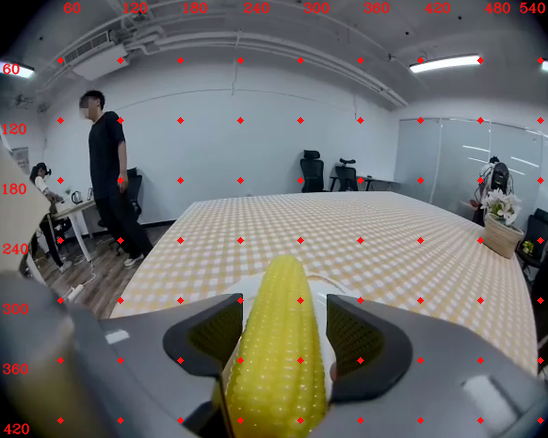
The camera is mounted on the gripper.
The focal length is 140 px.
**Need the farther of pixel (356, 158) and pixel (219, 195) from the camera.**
pixel (356, 158)

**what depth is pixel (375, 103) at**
7.6 feet

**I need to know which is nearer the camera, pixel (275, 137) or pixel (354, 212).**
pixel (354, 212)

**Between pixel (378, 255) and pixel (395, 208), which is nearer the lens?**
pixel (378, 255)

